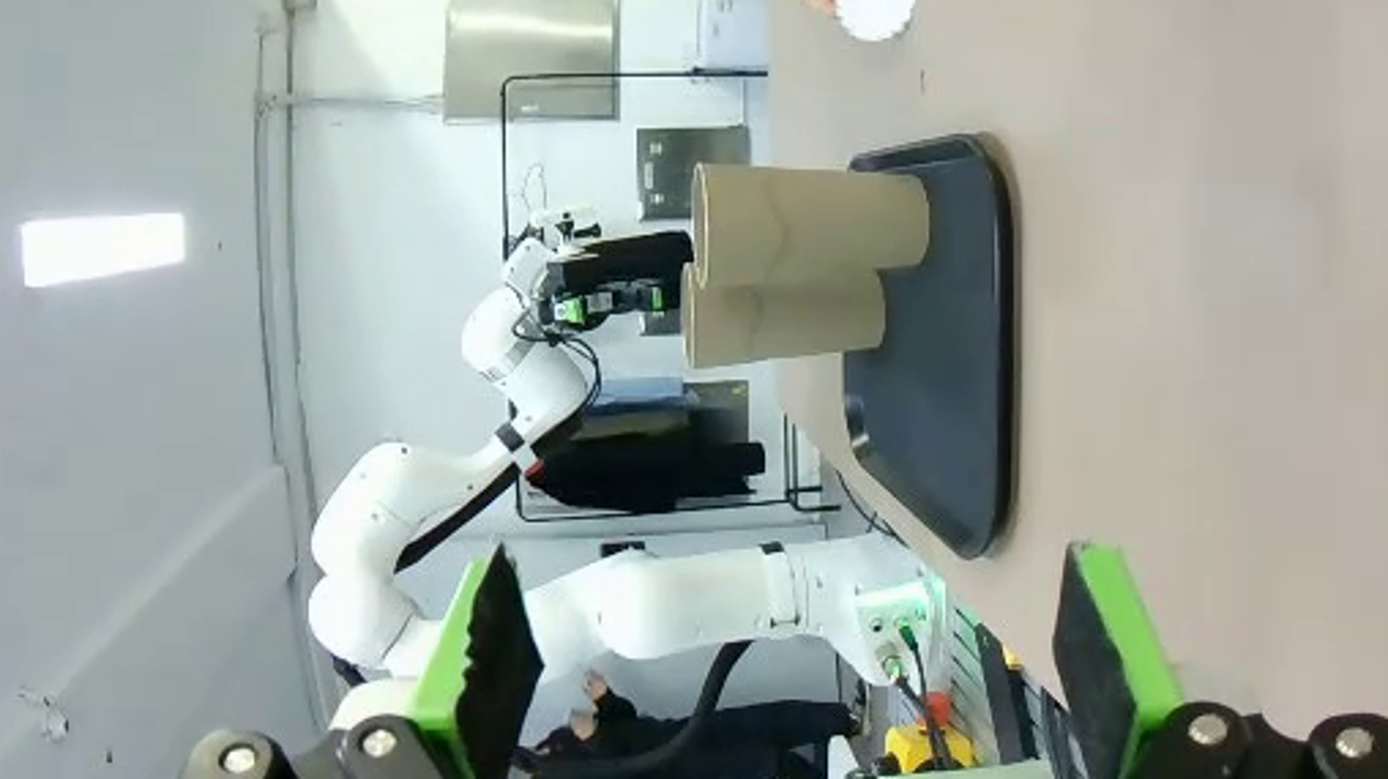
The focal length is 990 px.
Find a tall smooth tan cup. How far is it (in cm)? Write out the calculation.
Pixel: (771, 228)
Endpoints: (695, 225), (927, 225)
Span in pixels = 927 - 695 = 232 px
Real span ≈ 16.0 cm
Distance from the camera = focal length · real span / span in pixels = 990 · 16.0 / 232 = 68.3 cm
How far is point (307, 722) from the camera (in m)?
3.823
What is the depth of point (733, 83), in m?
4.486
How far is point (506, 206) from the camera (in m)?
4.292
